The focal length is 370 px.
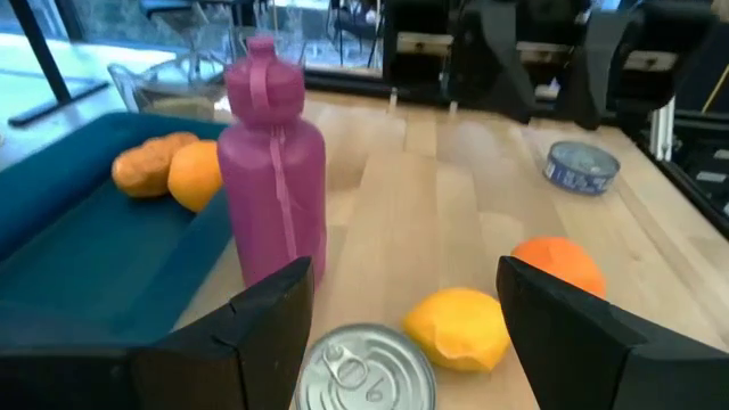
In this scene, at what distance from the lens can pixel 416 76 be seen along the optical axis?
0.785ft

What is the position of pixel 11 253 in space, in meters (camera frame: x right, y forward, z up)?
(-0.311, 0.320, -0.039)

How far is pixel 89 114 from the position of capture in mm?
2464

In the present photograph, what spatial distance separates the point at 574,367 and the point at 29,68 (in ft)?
13.360

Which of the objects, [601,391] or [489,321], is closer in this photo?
[601,391]

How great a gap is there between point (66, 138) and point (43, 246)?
0.111 metres

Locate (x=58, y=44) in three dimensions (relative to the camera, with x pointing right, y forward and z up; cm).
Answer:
(-286.7, 338.7, 152.0)

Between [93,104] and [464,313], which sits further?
[93,104]

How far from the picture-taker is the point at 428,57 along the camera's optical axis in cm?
22.9

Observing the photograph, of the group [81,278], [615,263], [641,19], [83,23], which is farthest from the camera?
[83,23]

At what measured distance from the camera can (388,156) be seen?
510 mm

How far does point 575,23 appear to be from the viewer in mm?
206

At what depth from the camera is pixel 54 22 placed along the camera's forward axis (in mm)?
3253

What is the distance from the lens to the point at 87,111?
2.487 metres

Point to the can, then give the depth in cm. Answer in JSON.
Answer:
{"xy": [365, 365], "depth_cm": 23.5}

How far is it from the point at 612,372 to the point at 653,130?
2.247ft

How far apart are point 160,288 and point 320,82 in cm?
52.6

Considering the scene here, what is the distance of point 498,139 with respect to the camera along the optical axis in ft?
1.893
